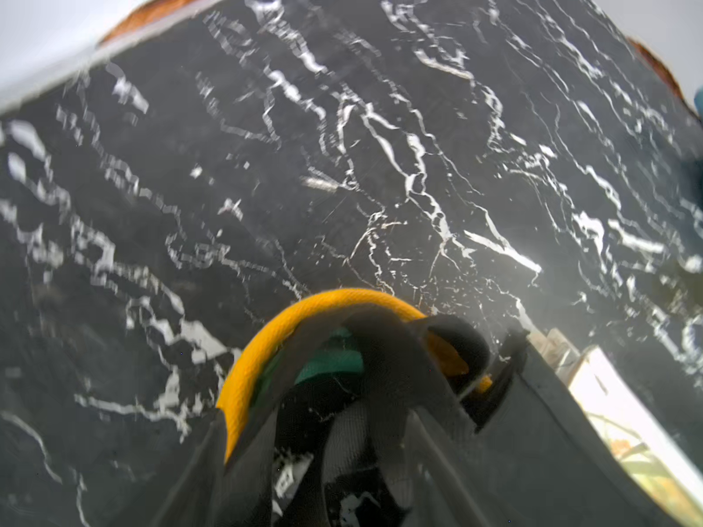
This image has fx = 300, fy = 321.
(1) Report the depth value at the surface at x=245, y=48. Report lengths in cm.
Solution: 21.7 cm or so.
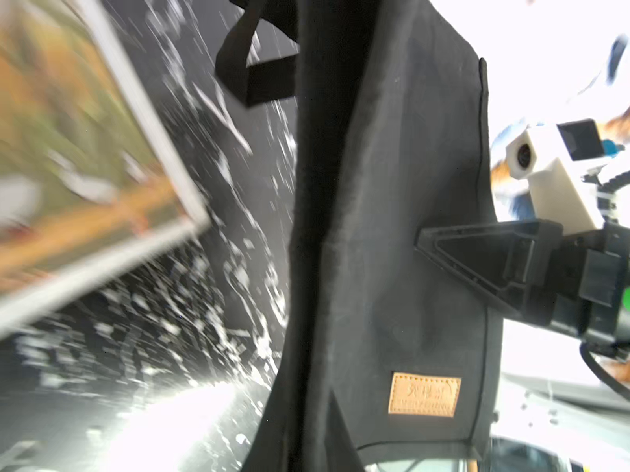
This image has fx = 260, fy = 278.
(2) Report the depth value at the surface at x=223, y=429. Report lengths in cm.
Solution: 24.2 cm or so.
